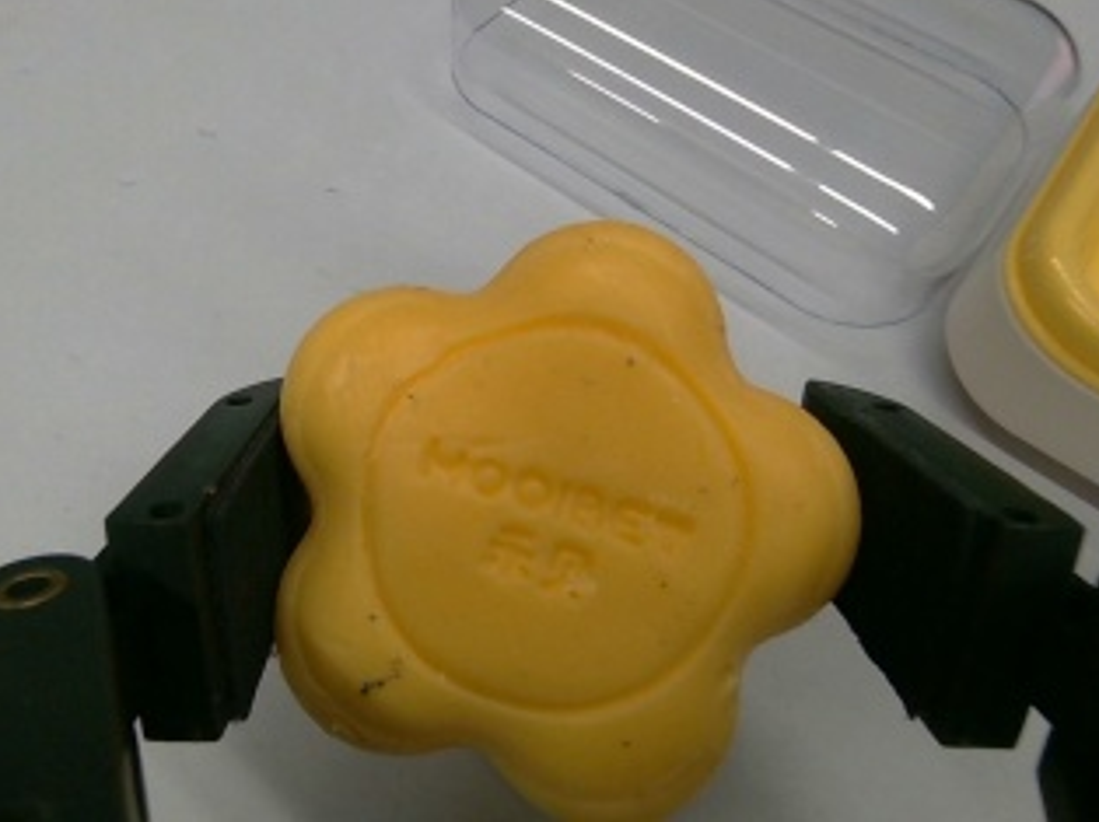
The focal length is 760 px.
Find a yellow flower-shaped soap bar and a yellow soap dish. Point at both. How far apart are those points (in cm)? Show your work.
Yellow flower-shaped soap bar: at (586, 505), depth ~ 6.9 cm
Yellow soap dish: at (1086, 334), depth ~ 11.9 cm
Difference in the image plane ~ 8.8 cm
Depth difference = 11.9 - 6.9 = 5.0 cm
Distance = sqrt(difference in the image plane**2 + depth difference**2) = sqrt(8.8**2 + 5.0**2) = 10.1 cm
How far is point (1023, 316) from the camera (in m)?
0.126
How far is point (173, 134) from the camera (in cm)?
18.1
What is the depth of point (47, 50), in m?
0.194
